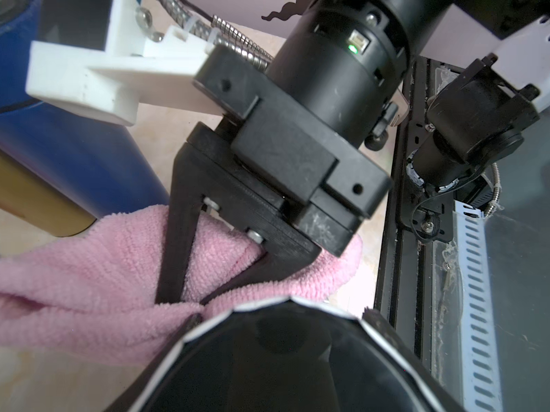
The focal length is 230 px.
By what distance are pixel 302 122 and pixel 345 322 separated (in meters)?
0.059

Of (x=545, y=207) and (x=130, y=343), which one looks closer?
(x=130, y=343)

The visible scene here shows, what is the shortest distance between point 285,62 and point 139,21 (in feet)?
0.209

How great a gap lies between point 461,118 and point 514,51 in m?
0.072

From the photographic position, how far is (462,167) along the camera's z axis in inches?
11.25

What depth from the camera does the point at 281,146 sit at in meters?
0.064

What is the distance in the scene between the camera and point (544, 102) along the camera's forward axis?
0.218 metres

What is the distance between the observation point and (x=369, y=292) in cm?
27.9

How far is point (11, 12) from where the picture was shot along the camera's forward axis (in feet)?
0.321

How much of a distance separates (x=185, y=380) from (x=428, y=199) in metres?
0.360

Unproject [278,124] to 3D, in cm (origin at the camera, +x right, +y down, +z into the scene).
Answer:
(0.1, -2.2, 6.3)

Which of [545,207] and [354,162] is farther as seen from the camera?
[545,207]

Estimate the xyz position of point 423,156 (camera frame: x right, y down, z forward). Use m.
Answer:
(0.209, -0.066, 0.317)

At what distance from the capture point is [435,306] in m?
0.275

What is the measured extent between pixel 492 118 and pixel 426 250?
0.161 m

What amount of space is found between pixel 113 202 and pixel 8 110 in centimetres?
9.1

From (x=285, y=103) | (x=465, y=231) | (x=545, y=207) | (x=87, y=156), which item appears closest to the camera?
(x=285, y=103)

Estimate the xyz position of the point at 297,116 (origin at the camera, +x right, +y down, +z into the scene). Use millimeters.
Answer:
(6, -24, 63)

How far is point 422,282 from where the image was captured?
0.290 m

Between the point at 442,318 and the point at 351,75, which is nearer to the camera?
the point at 351,75

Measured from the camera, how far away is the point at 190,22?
0.105 m

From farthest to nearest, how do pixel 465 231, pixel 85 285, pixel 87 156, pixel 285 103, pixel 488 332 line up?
1. pixel 465 231
2. pixel 488 332
3. pixel 87 156
4. pixel 85 285
5. pixel 285 103

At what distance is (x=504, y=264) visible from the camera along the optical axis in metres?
0.306
